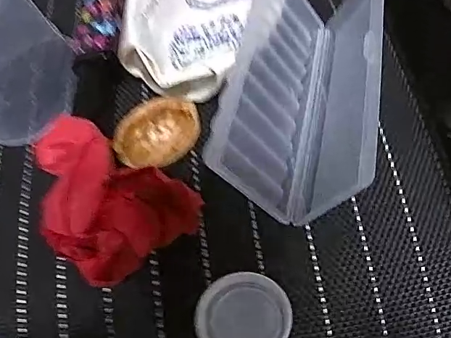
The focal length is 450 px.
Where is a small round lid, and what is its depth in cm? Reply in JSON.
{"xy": [243, 318], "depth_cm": 15.3}
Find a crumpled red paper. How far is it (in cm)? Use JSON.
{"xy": [111, 206], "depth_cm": 14.0}
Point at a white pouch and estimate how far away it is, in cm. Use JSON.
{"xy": [187, 27], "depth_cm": 19.1}
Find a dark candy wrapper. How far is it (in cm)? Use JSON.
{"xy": [98, 3], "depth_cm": 19.8}
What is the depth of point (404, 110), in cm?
18.6
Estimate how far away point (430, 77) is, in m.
0.189
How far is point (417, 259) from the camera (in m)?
0.162
